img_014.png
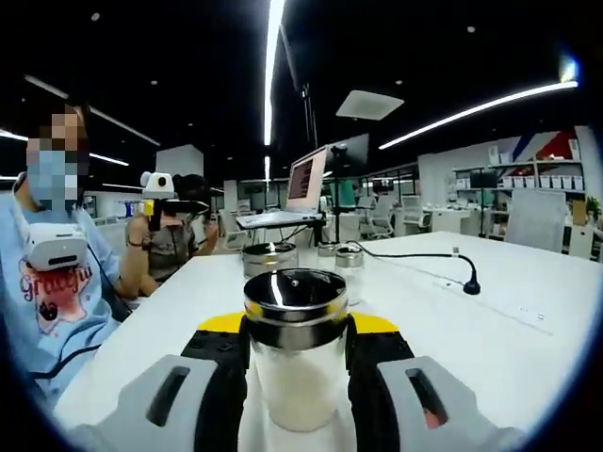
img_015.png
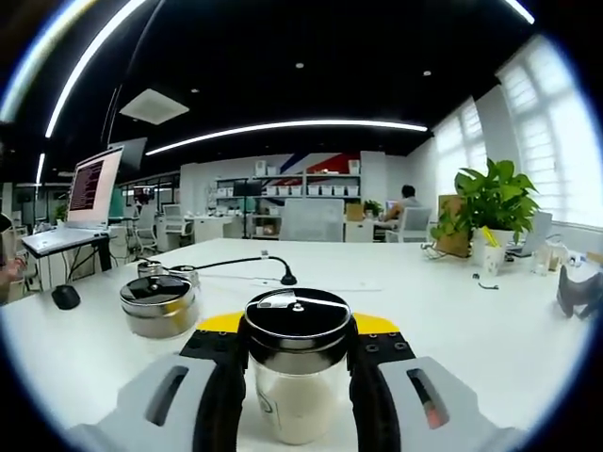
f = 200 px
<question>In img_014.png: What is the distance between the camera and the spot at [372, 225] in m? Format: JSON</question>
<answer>{"value_m": 2.8}</answer>
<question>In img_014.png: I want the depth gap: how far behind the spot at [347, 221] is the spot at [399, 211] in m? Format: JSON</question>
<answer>{"value_m": 1.5}</answer>
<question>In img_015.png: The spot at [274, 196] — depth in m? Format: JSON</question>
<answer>{"value_m": 5.2}</answer>
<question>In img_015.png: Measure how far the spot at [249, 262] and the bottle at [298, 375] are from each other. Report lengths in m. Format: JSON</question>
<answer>{"value_m": 0.6}</answer>
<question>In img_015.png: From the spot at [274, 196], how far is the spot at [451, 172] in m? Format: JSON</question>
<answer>{"value_m": 4.2}</answer>
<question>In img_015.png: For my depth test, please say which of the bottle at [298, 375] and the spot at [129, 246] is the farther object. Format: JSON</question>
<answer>{"value": "spot at [129, 246]"}</answer>
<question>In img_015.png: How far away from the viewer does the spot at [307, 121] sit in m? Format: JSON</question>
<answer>{"value_m": 3.2}</answer>
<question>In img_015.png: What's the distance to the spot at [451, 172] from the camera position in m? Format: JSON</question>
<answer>{"value_m": 2.7}</answer>
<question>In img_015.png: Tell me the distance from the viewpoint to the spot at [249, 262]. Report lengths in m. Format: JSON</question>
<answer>{"value_m": 0.6}</answer>
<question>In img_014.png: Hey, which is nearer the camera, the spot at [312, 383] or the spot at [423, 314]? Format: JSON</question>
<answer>{"value": "spot at [312, 383]"}</answer>
